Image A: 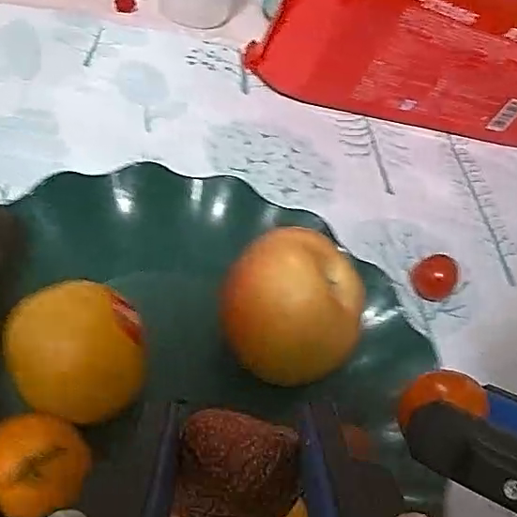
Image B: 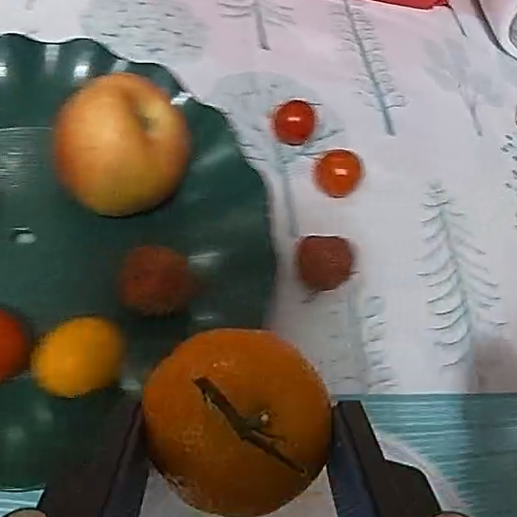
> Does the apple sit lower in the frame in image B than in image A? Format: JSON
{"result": "no"}
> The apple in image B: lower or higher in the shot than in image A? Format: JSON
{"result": "higher"}
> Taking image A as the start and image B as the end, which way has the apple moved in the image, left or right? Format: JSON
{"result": "left"}
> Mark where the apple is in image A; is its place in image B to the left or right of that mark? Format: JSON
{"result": "left"}
